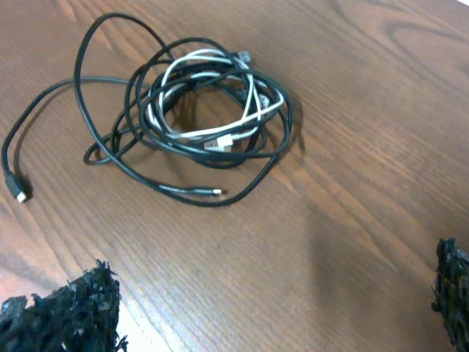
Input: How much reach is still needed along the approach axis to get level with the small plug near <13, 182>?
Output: 18.0 cm
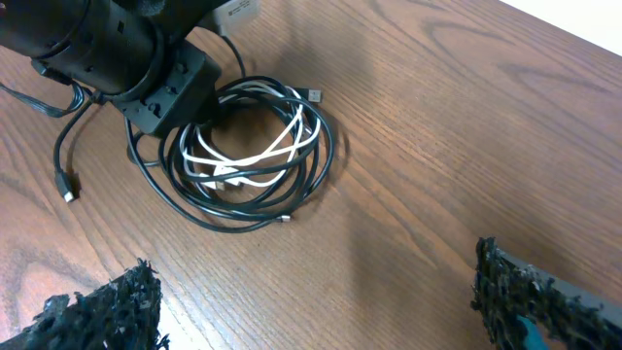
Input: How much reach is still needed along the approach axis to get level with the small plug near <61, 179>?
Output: 18.2 cm
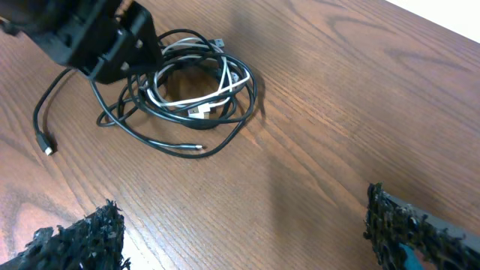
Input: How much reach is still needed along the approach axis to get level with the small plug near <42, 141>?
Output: 17.8 cm
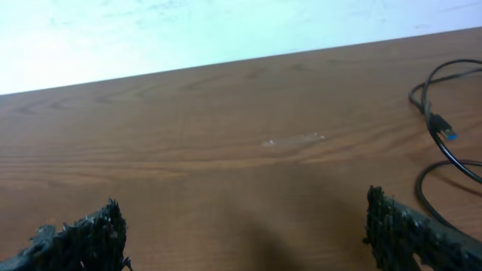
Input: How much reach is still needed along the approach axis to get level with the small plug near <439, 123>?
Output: 21.8 cm
